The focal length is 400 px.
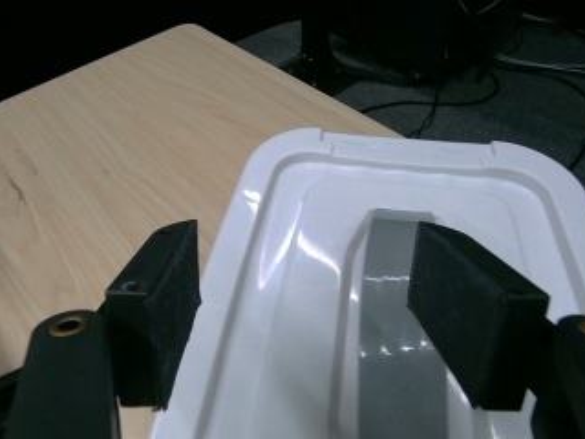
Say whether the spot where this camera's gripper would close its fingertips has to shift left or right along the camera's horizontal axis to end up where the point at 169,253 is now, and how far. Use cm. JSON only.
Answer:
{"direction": "left", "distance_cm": 2.7}

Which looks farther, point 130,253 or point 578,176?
point 578,176

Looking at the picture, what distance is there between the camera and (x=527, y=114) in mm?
1582

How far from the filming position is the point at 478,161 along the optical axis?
216 mm

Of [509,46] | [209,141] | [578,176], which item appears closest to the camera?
[209,141]

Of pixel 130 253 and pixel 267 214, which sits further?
pixel 130 253

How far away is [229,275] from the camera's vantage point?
6.75 inches

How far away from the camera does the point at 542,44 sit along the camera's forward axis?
75.32 inches

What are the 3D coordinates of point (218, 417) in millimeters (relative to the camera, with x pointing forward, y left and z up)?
(146, 28, -74)

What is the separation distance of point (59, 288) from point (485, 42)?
1.897m

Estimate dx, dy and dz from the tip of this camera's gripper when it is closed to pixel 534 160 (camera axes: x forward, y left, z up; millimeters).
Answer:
(105, -126, 38)

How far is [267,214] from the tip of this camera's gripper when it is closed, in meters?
0.089

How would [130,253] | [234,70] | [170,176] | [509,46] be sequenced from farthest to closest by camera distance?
[509,46], [234,70], [170,176], [130,253]

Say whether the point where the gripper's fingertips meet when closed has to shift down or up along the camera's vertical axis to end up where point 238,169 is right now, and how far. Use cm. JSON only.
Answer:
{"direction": "up", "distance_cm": 5.8}

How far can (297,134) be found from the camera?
228 mm

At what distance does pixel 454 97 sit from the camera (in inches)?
65.03

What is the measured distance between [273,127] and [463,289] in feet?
1.271

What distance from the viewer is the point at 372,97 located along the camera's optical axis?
5.415 feet

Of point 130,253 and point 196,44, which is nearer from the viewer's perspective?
point 130,253

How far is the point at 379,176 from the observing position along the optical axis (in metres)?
0.220

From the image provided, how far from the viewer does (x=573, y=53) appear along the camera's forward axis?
1.854 m

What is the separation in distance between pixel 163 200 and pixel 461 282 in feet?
1.108

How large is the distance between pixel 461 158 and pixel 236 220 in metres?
0.125

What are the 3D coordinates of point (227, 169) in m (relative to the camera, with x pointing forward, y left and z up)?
(0.405, 0.067, 0.052)

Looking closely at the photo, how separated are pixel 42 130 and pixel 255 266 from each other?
1.338ft

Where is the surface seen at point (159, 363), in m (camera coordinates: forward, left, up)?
(0.071, 0.024, -0.026)

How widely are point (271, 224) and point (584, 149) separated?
1.643 meters
